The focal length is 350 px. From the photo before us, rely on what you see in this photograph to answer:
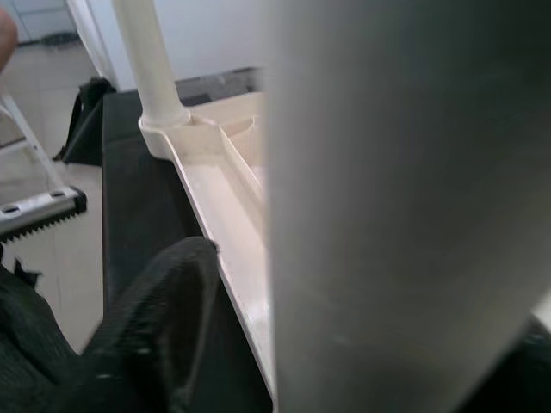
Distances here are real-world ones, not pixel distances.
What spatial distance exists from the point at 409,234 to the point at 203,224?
237mm

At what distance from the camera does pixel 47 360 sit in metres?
0.113

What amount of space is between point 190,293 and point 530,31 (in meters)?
0.101

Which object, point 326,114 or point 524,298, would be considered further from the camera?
point 326,114

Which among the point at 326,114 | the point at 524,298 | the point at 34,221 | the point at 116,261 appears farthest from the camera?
the point at 116,261

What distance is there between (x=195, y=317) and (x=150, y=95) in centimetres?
30.0

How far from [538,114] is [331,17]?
3.9 cm

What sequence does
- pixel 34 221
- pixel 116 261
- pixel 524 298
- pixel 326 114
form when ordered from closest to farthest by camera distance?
pixel 524 298 → pixel 326 114 → pixel 34 221 → pixel 116 261

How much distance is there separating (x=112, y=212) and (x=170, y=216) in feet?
0.184

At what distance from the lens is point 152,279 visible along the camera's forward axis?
0.245ft

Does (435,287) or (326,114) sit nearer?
(435,287)

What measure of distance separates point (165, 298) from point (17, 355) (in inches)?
3.14

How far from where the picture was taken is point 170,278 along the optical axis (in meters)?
0.075

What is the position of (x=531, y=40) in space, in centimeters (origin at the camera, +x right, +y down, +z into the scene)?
(6.1, -3.9, 8.2)

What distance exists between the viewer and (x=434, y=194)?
1.94 inches

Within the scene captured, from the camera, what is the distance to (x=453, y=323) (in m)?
0.050

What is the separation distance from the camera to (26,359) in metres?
0.112

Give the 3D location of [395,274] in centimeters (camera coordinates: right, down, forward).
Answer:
(1.8, 1.0, 5.1)

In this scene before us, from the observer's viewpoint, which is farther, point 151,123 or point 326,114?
point 151,123

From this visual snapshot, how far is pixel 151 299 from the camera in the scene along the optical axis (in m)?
0.069

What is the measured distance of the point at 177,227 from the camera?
0.303 meters

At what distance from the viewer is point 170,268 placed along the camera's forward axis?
7.8cm

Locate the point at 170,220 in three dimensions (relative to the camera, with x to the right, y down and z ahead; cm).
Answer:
(-9.3, 1.5, 31.0)
